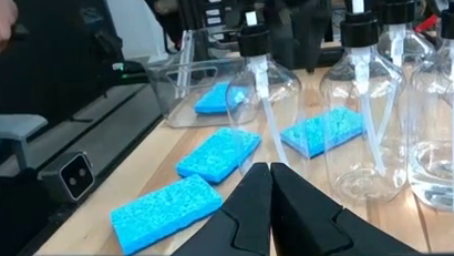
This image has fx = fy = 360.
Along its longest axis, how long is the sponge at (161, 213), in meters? I'd guess 0.102 m.
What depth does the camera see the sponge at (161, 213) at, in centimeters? The sponge at (161, 213) sits about 35.3 cm away.
